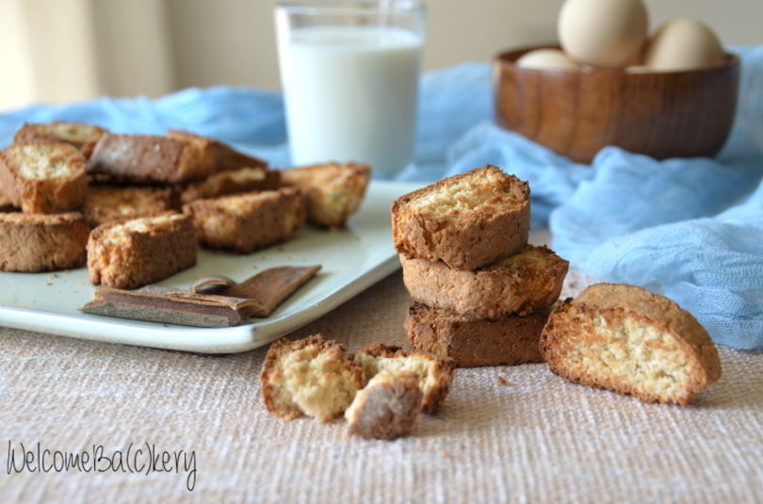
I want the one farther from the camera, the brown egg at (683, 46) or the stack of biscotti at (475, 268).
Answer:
the brown egg
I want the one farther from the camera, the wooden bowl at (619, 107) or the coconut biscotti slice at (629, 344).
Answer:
the wooden bowl
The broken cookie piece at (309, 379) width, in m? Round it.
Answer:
approx. 0.04 meters
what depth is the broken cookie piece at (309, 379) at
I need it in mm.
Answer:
approx. 486 millimeters
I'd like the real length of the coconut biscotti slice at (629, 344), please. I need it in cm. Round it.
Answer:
approx. 7 centimeters
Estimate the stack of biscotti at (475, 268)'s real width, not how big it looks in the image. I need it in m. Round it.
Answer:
approx. 0.06 meters
